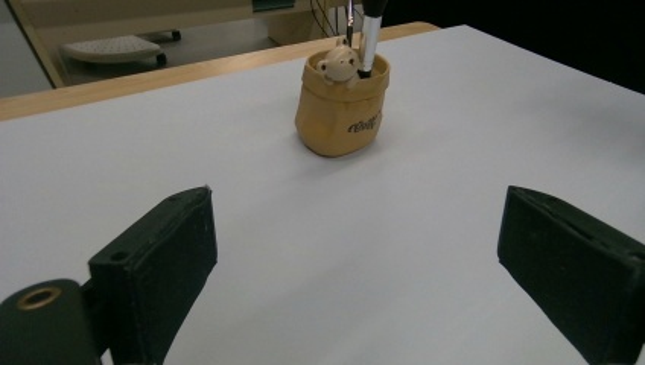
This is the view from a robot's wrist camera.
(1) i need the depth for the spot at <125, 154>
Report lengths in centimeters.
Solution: Approximately 30.1 cm.
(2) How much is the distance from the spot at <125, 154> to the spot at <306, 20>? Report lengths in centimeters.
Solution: Approximately 166.8 cm.
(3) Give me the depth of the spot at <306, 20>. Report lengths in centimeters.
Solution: Approximately 174.3 cm.
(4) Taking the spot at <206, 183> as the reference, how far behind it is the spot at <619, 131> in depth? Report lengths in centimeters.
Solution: Approximately 10.8 cm.
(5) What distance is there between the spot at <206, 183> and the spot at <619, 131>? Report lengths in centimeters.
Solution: Approximately 46.9 cm.
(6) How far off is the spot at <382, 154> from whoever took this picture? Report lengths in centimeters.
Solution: Approximately 32.7 cm.
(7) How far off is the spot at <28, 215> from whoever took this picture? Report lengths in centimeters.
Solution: Approximately 24.4 cm.
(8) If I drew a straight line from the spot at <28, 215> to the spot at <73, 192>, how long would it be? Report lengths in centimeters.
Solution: Approximately 3.2 cm.
